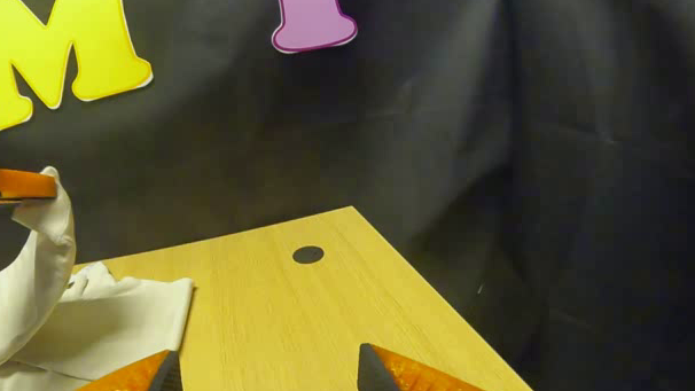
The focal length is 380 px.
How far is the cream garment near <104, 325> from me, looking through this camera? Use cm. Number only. 46.8
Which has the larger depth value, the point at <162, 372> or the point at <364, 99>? point at <364, 99>
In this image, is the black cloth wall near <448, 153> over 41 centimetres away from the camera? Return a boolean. true
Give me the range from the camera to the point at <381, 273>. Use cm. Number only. 59.2
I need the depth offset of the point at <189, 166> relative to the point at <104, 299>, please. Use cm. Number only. 13.7
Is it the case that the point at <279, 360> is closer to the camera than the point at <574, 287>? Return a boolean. true
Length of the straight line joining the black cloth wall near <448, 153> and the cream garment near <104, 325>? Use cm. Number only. 77.7
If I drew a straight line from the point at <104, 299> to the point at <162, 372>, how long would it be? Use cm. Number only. 55.9
